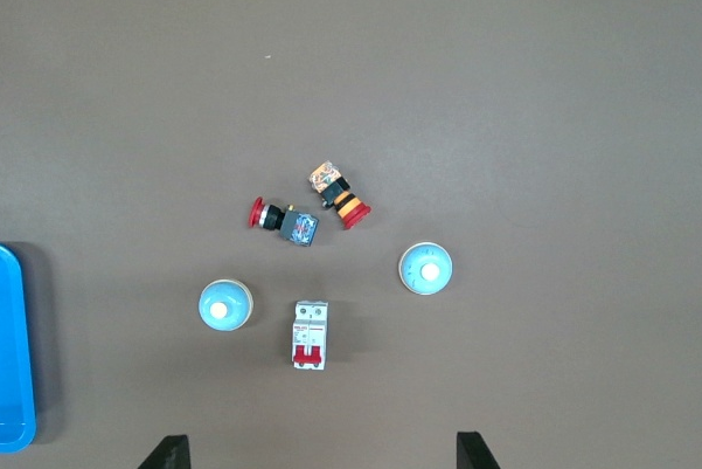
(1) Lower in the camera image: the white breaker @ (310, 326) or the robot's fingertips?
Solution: In the camera image, the robot's fingertips appear lower than the white breaker @ (310, 326).
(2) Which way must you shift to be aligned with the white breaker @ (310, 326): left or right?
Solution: Left, that's it.
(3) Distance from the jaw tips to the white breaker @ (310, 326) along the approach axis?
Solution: Estimated 34.0 cm.
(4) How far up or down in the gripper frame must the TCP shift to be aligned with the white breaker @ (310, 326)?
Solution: It's 3.6 cm down.
